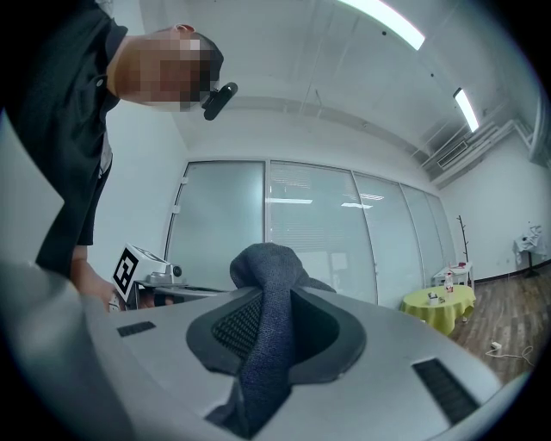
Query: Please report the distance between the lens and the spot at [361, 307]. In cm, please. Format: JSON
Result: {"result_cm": 6.0}
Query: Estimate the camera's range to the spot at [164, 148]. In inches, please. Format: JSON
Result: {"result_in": 34.5}
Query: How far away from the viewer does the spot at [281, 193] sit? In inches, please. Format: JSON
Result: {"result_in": 50.4}
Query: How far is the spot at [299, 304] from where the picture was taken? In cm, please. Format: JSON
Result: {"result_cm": 8.7}
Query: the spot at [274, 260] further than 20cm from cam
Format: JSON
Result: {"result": false}
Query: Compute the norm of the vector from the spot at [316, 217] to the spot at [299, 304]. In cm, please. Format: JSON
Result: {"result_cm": 121.3}
